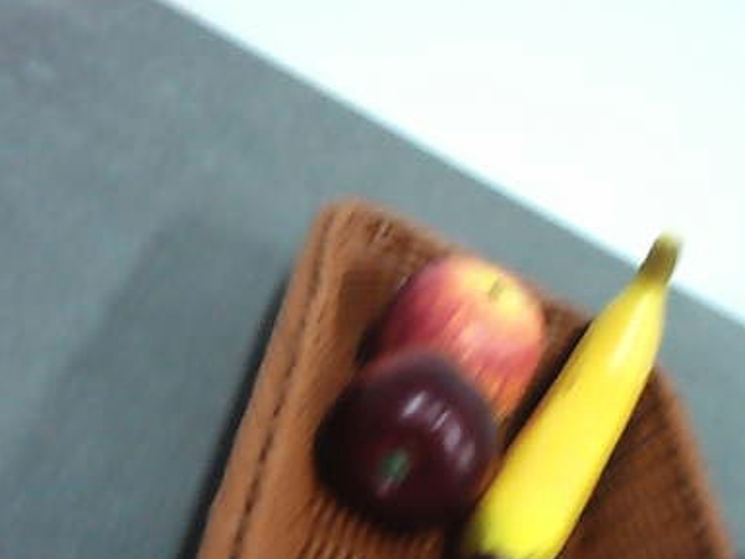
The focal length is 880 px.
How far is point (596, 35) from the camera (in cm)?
67.1
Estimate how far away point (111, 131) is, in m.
0.473
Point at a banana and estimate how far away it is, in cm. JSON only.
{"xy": [526, 515], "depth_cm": 31.8}
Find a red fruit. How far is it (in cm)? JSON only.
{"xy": [410, 435], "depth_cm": 30.7}
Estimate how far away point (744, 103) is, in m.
0.704
